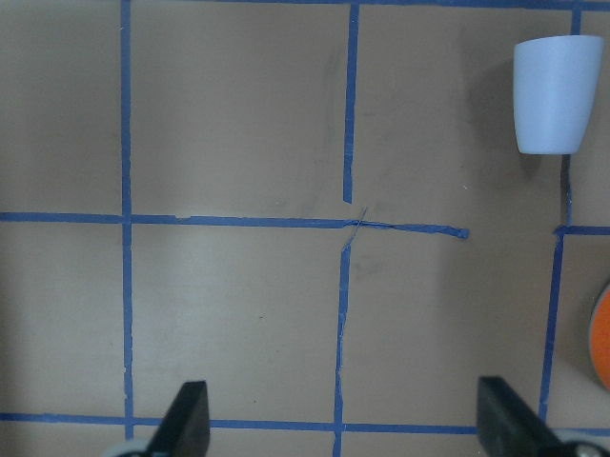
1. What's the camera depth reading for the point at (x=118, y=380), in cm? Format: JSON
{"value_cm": 51.1}
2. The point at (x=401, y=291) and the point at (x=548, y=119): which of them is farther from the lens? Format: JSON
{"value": "point at (x=401, y=291)"}
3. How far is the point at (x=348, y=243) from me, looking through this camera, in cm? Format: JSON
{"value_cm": 49.2}
